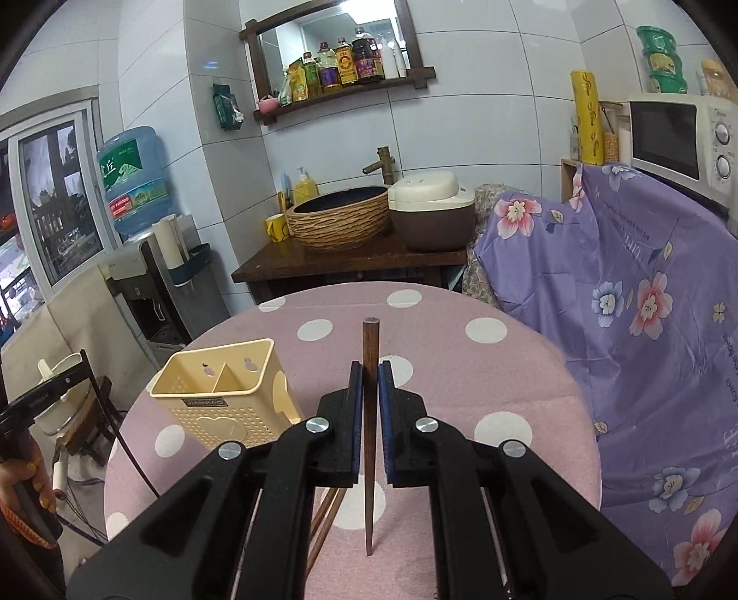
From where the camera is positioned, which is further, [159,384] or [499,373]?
[499,373]

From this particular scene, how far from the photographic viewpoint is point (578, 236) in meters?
0.624

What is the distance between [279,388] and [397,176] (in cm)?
104.0

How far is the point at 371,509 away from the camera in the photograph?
0.167 meters

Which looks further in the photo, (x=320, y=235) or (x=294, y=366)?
(x=320, y=235)

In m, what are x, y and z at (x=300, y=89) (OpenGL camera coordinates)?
(-0.273, 0.823, -0.877)

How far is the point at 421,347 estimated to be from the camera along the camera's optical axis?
44.5cm

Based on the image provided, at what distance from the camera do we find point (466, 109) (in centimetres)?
88.4

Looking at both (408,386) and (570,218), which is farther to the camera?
(570,218)

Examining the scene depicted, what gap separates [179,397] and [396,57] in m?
1.165

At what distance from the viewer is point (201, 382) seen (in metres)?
0.288

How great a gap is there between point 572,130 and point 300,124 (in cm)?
116.6

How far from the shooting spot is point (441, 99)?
882 millimetres

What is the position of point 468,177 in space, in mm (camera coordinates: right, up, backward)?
(403, 491, -1036)

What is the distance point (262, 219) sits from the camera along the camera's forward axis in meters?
1.126

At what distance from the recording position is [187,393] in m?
0.274

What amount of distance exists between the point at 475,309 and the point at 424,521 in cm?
37.8
